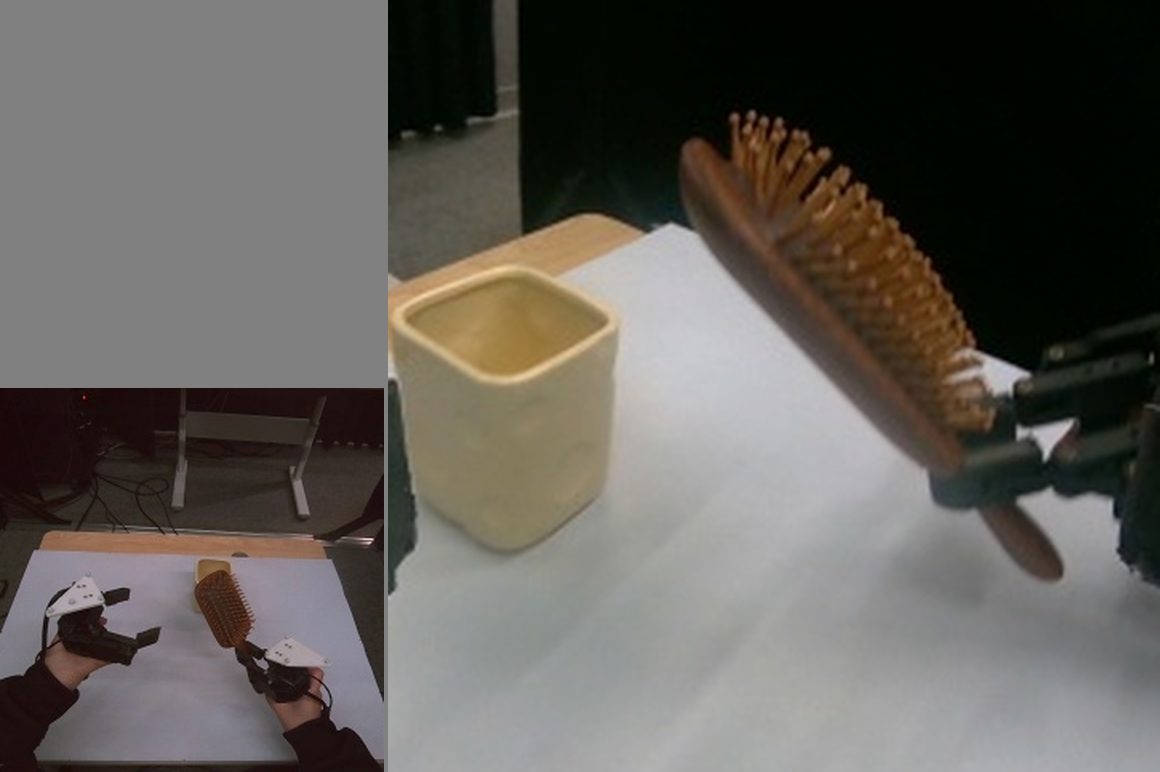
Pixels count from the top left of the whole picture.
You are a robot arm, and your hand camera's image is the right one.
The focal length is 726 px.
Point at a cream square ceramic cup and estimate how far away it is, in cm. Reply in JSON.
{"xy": [509, 399], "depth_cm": 29.5}
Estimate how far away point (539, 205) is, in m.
1.638
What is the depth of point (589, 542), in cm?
36.9
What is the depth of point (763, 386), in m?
0.501
